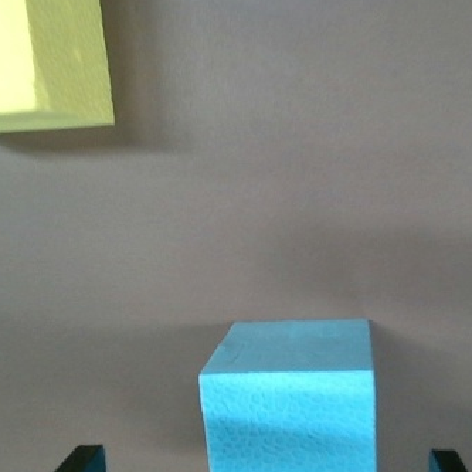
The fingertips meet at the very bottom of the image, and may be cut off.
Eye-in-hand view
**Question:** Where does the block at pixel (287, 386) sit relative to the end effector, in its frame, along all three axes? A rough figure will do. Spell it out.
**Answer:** zero centimetres to the right; two centimetres up; two centimetres forward

